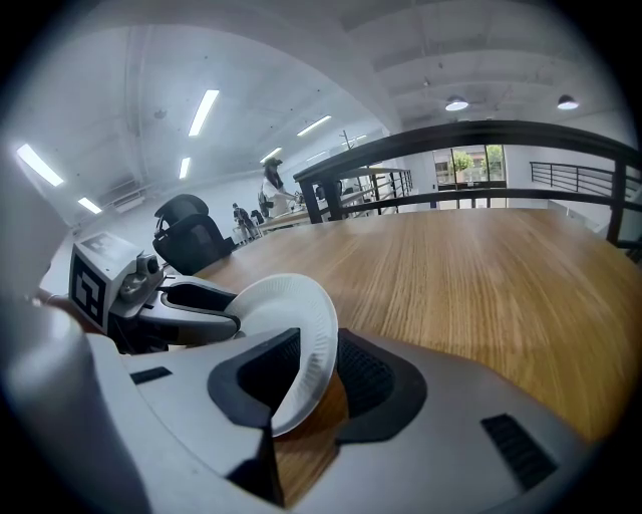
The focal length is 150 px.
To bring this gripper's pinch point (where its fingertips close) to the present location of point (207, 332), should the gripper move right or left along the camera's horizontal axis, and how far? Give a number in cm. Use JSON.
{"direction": "left", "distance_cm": 10.6}

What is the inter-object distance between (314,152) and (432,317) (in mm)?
6603

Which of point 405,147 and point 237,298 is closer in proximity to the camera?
point 237,298

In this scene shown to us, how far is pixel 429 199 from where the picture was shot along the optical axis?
1.578 feet

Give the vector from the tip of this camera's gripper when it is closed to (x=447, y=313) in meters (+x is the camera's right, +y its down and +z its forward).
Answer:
(0.134, 0.005, 0.010)

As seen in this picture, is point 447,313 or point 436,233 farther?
point 436,233

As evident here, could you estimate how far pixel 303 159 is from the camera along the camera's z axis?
557.2 cm

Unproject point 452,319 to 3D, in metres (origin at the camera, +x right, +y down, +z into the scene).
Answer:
(0.127, 0.061, 0.109)

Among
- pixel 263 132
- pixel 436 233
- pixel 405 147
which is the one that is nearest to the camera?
pixel 436 233

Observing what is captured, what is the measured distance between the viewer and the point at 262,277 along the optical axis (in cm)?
32.3

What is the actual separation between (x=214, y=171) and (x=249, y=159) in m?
1.511

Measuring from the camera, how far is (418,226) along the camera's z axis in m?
0.325

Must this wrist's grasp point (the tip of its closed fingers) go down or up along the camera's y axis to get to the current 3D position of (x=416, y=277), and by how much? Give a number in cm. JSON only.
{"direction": "up", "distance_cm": 2.4}

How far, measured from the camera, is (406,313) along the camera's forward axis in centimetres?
13.7

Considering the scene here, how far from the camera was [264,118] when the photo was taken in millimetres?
3502

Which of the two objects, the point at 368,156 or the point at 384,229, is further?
the point at 368,156

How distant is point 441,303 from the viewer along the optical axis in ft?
0.424

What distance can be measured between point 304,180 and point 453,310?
796 mm

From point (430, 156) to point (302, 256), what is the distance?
8.253 meters

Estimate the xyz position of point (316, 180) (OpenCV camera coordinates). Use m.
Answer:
(-0.013, -0.377, 0.710)

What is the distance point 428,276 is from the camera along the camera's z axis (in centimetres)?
17.1

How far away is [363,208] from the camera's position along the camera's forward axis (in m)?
0.659

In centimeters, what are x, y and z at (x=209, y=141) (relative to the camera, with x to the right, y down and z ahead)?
(-316.4, -329.5, 314.1)

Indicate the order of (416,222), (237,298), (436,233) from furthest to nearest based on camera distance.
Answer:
(416,222) → (436,233) → (237,298)

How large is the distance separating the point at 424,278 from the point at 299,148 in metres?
6.785

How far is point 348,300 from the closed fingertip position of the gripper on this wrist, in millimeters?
88

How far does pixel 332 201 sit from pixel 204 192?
235.70 inches
